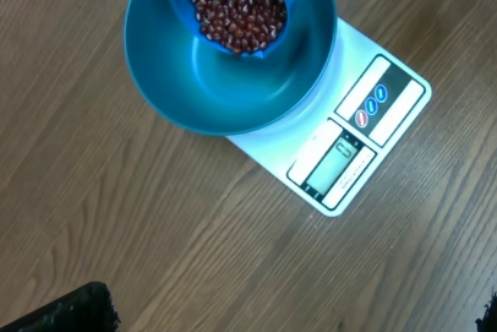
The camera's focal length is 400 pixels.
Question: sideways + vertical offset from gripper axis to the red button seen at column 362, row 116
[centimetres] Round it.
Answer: right by 5 cm, then down by 5 cm

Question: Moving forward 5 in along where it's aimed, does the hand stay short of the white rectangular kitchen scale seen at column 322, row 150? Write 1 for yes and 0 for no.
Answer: 1

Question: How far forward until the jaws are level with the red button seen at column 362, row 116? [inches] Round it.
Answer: 11 in

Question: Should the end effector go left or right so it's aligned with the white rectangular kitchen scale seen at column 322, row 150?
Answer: right

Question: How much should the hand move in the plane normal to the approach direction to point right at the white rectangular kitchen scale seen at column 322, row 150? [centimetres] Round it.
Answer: right by 1 cm, then down by 8 cm

